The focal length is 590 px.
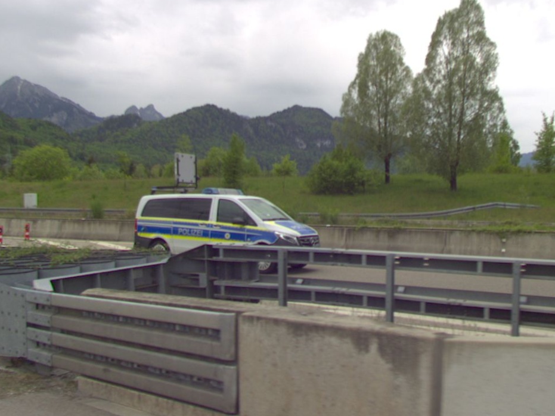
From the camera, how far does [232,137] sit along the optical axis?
52.3 m

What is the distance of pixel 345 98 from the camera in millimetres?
53245

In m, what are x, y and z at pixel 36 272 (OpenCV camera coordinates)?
(-2.62, 0.69, 6.62)

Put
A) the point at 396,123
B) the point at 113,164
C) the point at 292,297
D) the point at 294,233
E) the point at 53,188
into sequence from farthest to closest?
the point at 53,188, the point at 113,164, the point at 396,123, the point at 294,233, the point at 292,297

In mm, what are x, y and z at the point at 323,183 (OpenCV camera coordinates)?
(3900, -1961, 49567)

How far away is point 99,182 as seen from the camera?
244ft

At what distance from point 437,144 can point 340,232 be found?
90.1ft

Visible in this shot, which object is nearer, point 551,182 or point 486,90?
point 486,90

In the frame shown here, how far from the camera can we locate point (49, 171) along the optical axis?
253 ft

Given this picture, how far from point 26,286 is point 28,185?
255 feet

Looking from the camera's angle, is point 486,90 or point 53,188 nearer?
point 486,90

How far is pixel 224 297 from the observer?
7.48m

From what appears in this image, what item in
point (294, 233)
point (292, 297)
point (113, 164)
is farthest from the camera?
point (113, 164)

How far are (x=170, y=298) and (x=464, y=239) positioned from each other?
13.1m

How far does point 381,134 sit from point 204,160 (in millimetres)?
17498

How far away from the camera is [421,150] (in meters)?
44.2

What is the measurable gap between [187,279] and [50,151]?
79.2 m

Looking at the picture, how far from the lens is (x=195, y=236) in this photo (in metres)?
17.4

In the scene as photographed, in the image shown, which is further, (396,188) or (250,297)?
(396,188)

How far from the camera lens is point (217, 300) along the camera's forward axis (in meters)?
7.79

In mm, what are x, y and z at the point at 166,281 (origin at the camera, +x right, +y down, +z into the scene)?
(-1441, 921, 7812)

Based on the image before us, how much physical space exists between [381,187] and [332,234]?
31390 mm

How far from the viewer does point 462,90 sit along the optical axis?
42049 mm
